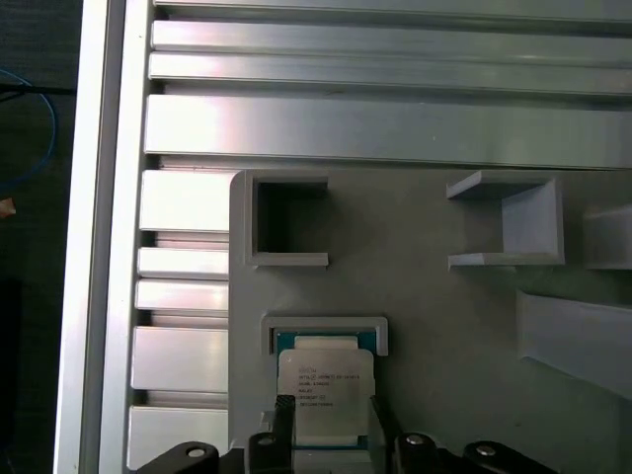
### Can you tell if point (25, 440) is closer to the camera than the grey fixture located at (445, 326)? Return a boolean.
false

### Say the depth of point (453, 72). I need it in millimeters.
203 mm, roughly.

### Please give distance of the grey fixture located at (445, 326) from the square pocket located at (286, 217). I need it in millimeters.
They're about 94 mm apart.

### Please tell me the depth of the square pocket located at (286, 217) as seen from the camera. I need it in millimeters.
192 mm.

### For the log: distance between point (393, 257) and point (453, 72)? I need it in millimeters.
102 mm

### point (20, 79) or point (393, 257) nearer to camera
Pretty sure it's point (393, 257).

